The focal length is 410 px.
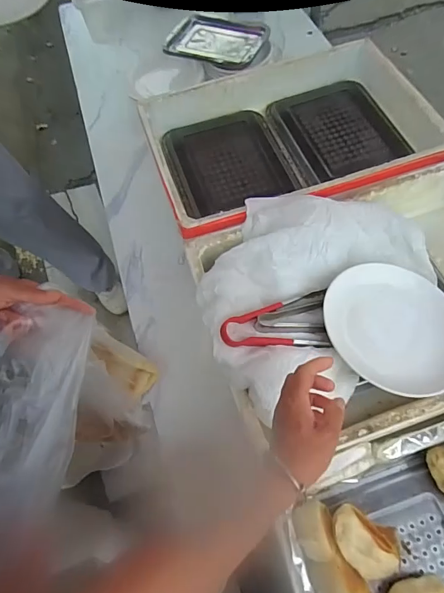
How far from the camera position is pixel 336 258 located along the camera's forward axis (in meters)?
0.682

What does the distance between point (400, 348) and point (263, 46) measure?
0.860m

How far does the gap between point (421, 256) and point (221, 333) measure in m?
0.385

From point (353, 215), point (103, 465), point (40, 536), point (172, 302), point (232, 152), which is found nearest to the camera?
point (40, 536)

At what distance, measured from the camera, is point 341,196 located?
782 millimetres

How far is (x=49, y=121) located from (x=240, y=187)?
5.682ft

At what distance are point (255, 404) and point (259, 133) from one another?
0.670 meters

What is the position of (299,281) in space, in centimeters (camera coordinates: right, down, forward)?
(12.5, -2.5, 66.6)

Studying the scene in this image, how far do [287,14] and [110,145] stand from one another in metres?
0.660

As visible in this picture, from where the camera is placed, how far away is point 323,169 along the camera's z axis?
92.0 cm

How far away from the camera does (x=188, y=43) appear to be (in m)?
1.102

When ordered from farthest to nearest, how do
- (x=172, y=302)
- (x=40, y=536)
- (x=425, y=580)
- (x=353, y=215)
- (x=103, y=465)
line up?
1. (x=103, y=465)
2. (x=172, y=302)
3. (x=353, y=215)
4. (x=425, y=580)
5. (x=40, y=536)

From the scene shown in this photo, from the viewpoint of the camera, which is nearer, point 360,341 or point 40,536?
point 40,536

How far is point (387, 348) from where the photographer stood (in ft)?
2.046

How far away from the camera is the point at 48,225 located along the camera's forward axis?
123.6 cm

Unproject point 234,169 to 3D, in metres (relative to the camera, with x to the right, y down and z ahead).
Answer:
(0.028, -0.286, 0.932)

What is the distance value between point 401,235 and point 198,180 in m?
0.434

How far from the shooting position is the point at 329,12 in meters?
2.293

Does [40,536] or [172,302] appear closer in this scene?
[40,536]

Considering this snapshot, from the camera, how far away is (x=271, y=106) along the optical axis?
3.346 feet

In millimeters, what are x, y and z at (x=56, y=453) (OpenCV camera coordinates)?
(-184, 174, 457)

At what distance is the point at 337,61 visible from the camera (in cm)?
100.9

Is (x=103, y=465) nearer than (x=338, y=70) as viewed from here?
No
